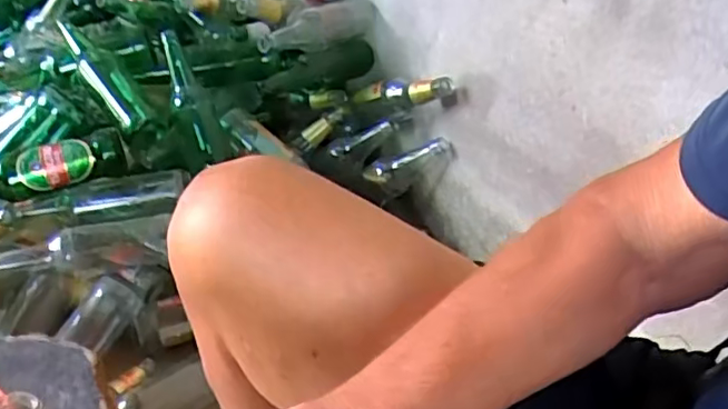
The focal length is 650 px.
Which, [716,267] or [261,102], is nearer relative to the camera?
[716,267]

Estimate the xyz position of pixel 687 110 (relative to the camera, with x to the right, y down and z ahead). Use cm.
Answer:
(31.6, -9.3, 66.3)

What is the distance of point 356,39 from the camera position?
1113 mm

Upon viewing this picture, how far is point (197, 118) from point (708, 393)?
31.48 inches

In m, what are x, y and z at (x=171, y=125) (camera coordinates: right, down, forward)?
(-0.304, -0.126, 1.003)

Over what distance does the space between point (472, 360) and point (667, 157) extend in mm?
161

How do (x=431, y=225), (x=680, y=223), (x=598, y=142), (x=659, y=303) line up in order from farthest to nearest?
(x=431, y=225) > (x=598, y=142) > (x=659, y=303) > (x=680, y=223)

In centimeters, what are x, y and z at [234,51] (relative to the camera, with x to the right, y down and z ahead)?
(-22.3, -26.2, 109.8)

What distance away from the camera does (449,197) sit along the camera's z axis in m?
1.069

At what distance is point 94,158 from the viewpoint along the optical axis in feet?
2.928

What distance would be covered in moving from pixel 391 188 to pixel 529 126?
307 mm

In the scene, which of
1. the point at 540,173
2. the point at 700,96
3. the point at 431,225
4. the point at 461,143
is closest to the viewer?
the point at 700,96

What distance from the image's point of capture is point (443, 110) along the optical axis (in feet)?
3.344

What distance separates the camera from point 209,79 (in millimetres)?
1098

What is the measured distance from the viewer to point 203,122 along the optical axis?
3.302 ft

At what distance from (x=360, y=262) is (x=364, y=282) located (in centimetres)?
1.3

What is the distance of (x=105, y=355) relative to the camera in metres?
0.903

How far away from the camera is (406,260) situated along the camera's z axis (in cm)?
41.8

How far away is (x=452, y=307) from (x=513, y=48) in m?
0.601

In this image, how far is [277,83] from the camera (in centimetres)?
102.4

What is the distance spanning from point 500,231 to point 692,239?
0.611m

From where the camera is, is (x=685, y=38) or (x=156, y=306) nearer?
(x=685, y=38)

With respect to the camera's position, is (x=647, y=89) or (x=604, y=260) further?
(x=647, y=89)
